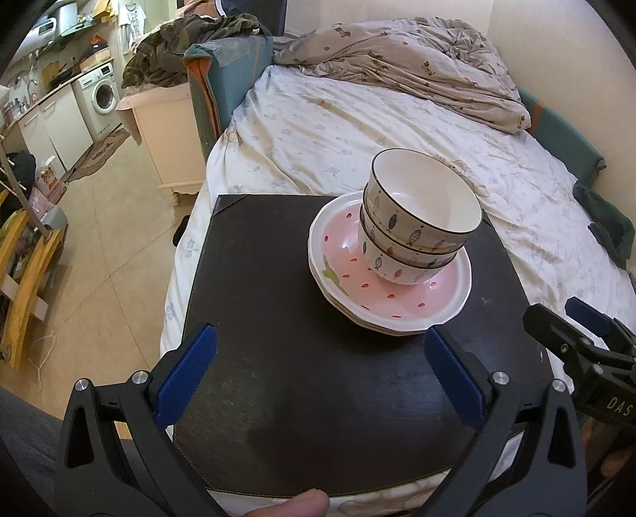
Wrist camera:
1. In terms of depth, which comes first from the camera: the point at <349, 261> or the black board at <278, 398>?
The black board at <278, 398>.
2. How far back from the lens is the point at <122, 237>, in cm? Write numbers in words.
Eighty-seven centimetres.
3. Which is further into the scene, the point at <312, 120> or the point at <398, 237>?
The point at <312, 120>.
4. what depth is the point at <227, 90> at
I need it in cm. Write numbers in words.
Forty-four centimetres.
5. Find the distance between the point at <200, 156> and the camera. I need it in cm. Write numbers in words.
Seventy-six centimetres.
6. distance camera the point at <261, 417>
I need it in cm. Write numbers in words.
Nineteen centimetres.
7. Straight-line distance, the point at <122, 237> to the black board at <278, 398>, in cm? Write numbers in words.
One hundred thirteen centimetres.
